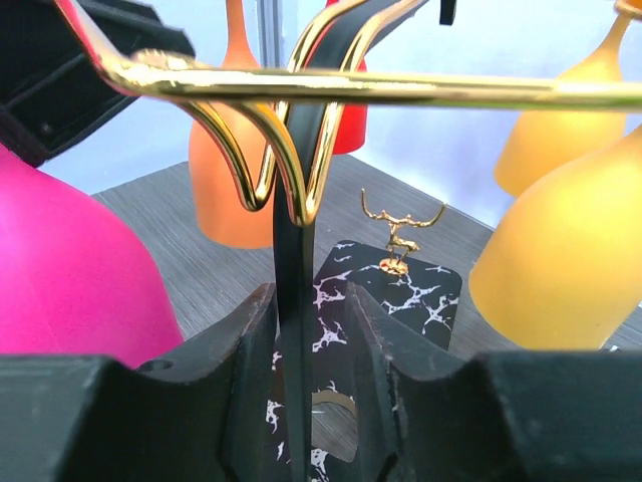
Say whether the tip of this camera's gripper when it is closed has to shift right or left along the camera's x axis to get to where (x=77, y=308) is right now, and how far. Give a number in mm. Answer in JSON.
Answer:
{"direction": "left", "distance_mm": 73}

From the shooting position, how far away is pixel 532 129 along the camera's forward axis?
0.29m

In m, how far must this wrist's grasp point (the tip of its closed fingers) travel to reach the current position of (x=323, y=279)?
0.25

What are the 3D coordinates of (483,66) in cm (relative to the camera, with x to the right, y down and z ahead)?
(19.1, -20.4, 44.6)

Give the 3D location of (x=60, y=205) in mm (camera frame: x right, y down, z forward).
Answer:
(-83, -13, 128)

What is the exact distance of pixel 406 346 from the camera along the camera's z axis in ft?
0.28

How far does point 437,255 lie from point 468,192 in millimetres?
125

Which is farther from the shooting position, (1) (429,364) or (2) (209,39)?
(2) (209,39)

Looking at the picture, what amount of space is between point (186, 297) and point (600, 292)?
0.35m

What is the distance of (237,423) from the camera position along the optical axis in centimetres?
7.9

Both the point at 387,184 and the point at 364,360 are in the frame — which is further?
the point at 387,184

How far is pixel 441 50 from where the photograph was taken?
18.60 inches

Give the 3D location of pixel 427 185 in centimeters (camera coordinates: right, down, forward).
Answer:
(16.2, -8.7, 56.8)

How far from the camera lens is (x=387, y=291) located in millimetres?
386

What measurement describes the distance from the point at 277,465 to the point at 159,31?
26.4 cm

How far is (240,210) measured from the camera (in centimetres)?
24.6

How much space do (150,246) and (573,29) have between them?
19.38 inches

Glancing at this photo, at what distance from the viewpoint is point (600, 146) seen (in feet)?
0.93

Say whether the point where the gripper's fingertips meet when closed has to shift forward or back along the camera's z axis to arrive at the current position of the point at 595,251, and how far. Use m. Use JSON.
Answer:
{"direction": "forward", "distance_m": 0.025}

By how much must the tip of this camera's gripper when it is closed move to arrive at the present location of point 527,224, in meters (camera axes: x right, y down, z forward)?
(0.111, -0.029, 0.052)

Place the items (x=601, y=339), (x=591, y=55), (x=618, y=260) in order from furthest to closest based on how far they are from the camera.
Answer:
1. (x=591, y=55)
2. (x=601, y=339)
3. (x=618, y=260)

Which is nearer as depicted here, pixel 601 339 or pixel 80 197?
pixel 80 197

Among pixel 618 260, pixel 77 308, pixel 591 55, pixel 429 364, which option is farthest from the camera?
pixel 591 55

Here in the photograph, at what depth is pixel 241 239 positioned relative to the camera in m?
0.26

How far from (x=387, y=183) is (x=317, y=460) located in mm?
401

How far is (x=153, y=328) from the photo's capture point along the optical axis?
0.16 m

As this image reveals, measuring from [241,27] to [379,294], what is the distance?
0.26 metres
